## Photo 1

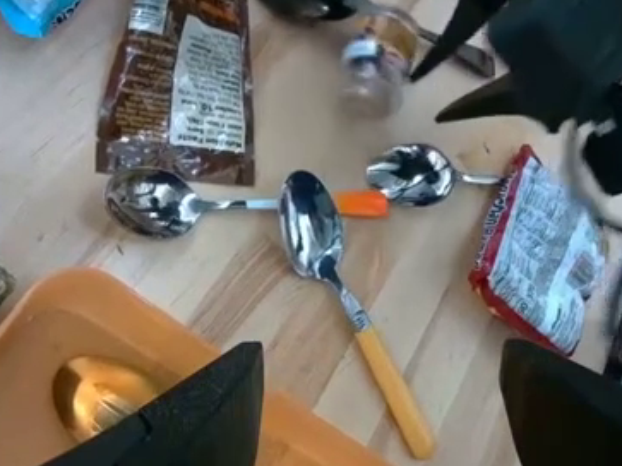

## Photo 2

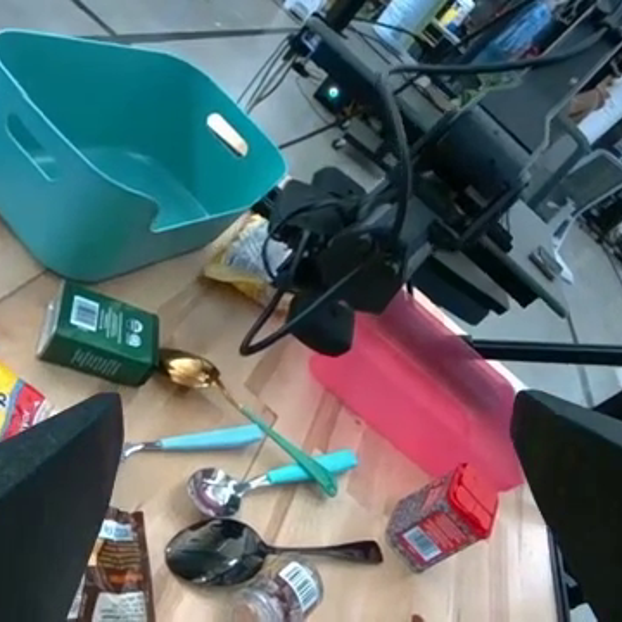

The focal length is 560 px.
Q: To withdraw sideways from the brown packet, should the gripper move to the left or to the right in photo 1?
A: right
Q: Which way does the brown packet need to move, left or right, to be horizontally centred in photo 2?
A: right
